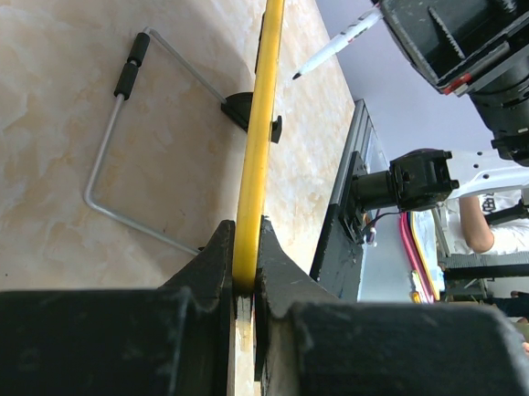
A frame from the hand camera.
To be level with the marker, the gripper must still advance 0.16 meters.
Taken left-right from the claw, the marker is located 0.08 meters to the right.
